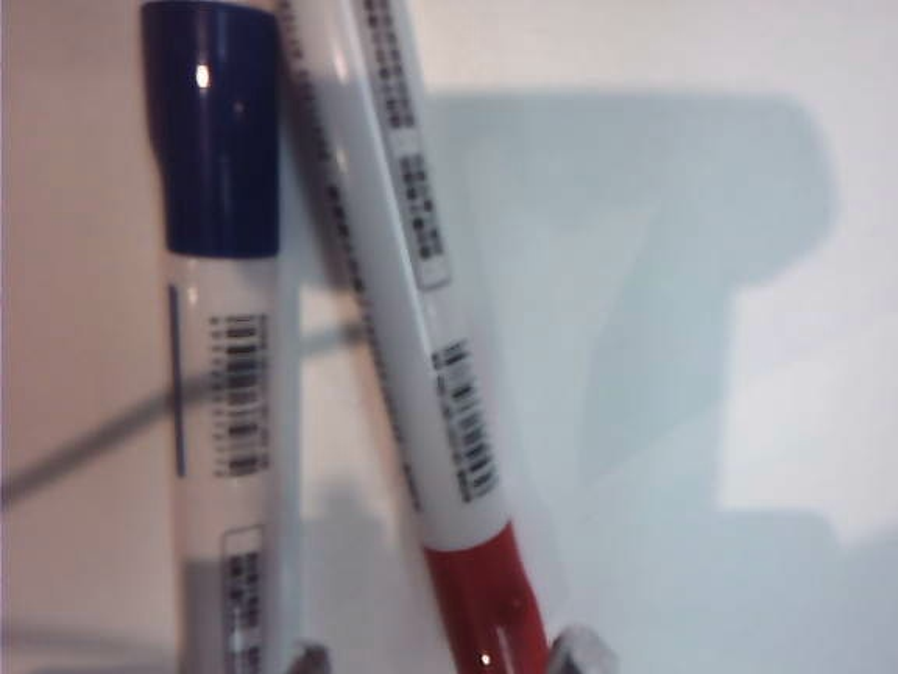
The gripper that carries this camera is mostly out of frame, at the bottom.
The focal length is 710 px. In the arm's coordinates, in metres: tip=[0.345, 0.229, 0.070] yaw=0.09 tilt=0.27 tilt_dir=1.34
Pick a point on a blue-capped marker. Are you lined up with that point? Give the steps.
Blue-capped marker: pixel (209, 50)
Where the gripper would land: (443, 585)
Error right in the image ≈ -0.028 m
Error up in the image ≈ 0.076 m
Image right, in the arm's axes = (cos(yaw), sin(yaw)) = (cos(0.09), sin(0.09)) = (0.996, 0.090)
Image up, in the arm's axes = (-sin(yaw), cos(yaw)) = (-0.090, 0.996)
Move = error right × image right + error up × image up = -0.028 × (0.996, 0.090) + 0.076 × (-0.090, 0.996) = (-0.035, 0.073) m
New position = tip + move = (0.345, 0.229) + (-0.035, 0.073) = (0.310, 0.302) m
Length of the move = √((-0.035)² + 0.073²) = 0.081 m
Lined up (within 0.02 m)? 0.081 ≥ 0.02, so no
